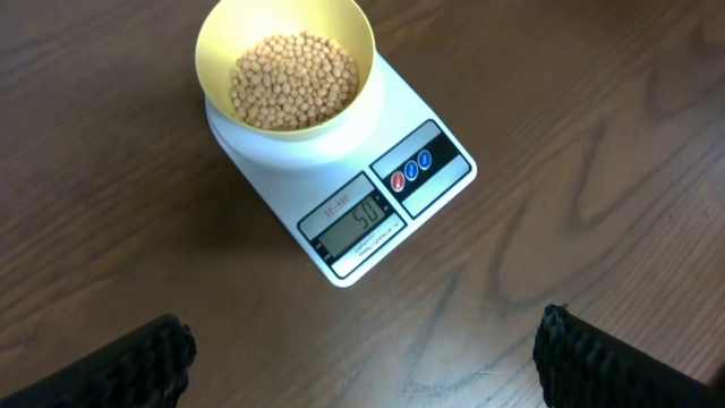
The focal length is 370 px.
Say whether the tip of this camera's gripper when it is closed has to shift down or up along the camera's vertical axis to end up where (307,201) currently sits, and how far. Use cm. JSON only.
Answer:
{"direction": "up", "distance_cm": 3.6}

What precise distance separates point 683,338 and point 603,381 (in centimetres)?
31.8

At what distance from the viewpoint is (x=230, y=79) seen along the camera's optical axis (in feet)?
0.895

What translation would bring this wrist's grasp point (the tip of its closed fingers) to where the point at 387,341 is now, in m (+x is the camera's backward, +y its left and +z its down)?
(-0.187, -0.018, 0.072)

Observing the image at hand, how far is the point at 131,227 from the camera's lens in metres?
0.293

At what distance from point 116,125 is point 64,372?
0.314 meters

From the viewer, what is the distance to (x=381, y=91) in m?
0.297

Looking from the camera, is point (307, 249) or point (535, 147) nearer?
point (307, 249)

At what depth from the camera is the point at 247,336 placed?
0.914 ft

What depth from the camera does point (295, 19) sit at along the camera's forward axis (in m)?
0.284

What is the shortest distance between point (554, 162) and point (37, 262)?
1.420 feet

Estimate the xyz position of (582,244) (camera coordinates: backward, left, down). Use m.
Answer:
(-0.310, -0.184, 0.034)

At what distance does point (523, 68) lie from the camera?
34.8cm

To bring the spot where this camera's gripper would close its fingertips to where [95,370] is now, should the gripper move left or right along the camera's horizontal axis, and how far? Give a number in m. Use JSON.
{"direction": "left", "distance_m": 0.046}

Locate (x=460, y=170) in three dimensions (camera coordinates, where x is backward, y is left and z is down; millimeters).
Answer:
(-302, -78, -28)

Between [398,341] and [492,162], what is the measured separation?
0.171 meters

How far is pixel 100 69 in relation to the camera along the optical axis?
32.5cm

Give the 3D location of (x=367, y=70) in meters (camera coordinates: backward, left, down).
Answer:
(-0.254, -0.002, -0.092)

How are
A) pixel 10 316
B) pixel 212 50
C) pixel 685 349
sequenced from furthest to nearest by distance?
pixel 685 349, pixel 10 316, pixel 212 50

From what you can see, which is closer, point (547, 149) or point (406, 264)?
point (406, 264)

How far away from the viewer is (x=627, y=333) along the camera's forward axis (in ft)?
0.966

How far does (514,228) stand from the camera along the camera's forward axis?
1.016 feet

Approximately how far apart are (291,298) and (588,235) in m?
0.253

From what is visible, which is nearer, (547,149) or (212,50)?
(212,50)

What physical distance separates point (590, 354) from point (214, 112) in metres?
0.276

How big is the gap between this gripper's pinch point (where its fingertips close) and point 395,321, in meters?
0.201

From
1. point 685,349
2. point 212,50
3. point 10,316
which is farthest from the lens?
point 685,349
